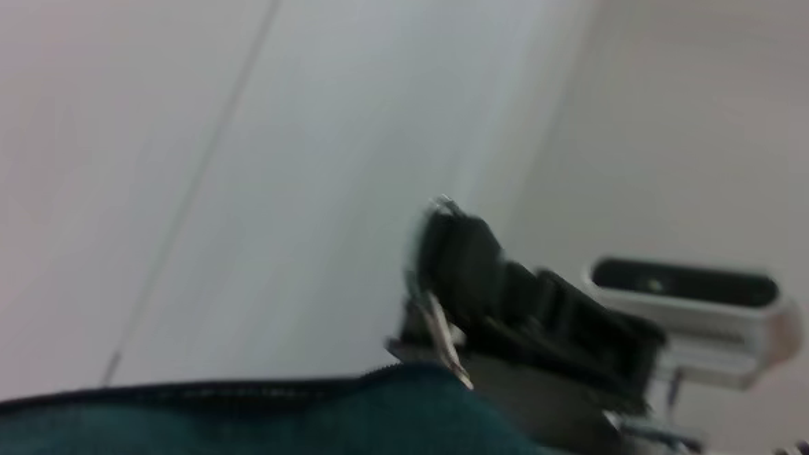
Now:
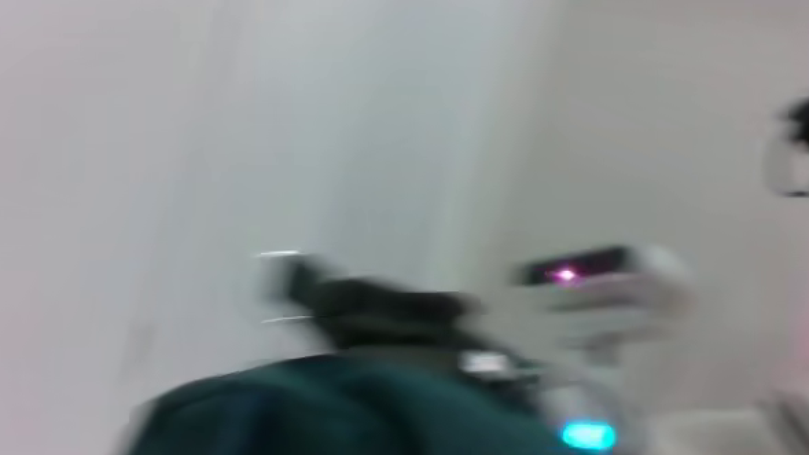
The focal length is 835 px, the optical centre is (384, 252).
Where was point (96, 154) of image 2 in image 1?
[50, 157]
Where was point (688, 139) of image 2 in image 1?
[664, 192]
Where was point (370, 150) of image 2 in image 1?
[349, 175]
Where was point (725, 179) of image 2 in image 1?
[698, 236]
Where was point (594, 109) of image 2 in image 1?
[572, 152]
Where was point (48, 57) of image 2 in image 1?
[5, 40]
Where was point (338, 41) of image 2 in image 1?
[329, 57]
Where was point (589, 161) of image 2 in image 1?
[563, 205]
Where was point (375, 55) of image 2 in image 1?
[366, 76]
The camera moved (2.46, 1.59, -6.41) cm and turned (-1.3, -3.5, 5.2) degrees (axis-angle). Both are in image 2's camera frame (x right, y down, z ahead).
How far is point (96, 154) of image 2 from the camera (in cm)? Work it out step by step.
Match in image 1: (50, 157)
Lens distortion: small
Corrected for the turn = (50, 157) rotated by (1.3, 3.5, -5.2) degrees = (99, 168)
Shift in y = 168 - 154 = 14 px
Pixels from centre = 168 - 252 = -84 px
Depth = (focal length * move down - pixels from centre * move ahead) / shift = (835 * 1.59 - (-84) * (-6.41)) / 14 = (1327.65 - 538.44) / 14 = 789.21 / 14 = 56.4 cm
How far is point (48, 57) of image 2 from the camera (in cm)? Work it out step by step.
Match in image 1: (5, 40)
Lens distortion: small
Corrected for the turn = (5, 40) rotated by (1.3, 3.5, -5.2) degrees = (45, 58)
Shift in x = 45 - 48 = -3 px, too small to triangulate
Depth ≈ 50.3 cm
